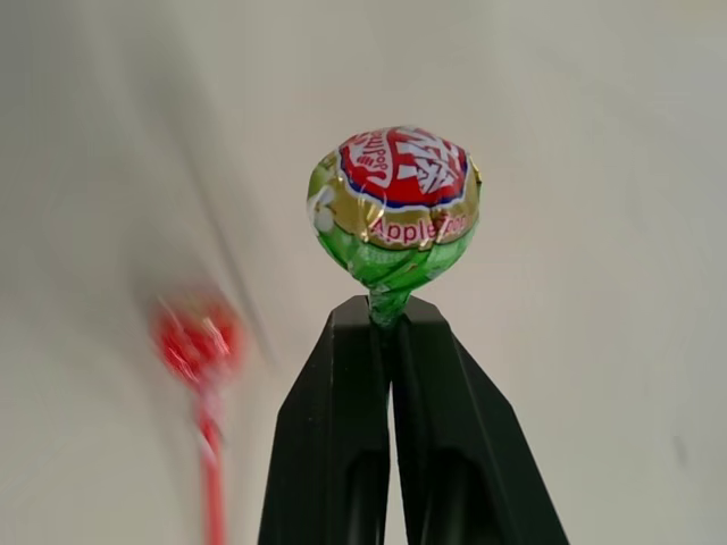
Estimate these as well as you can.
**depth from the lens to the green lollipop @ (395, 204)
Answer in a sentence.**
From the viewpoint of this photo, the green lollipop @ (395, 204) is 2.7 inches away.

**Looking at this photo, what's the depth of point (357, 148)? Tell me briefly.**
The depth of point (357, 148) is 2.9 inches.

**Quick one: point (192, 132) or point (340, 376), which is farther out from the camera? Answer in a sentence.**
Between point (192, 132) and point (340, 376), the one that lies farther from the camera is point (192, 132).

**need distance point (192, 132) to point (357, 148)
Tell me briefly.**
The distance from point (192, 132) to point (357, 148) is 4.0 inches.

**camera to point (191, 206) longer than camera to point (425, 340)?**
Yes.

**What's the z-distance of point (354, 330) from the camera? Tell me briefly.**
The distance between the lens and point (354, 330) is 3.1 inches.

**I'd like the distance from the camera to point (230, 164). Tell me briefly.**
The depth of point (230, 164) is 6.1 inches.

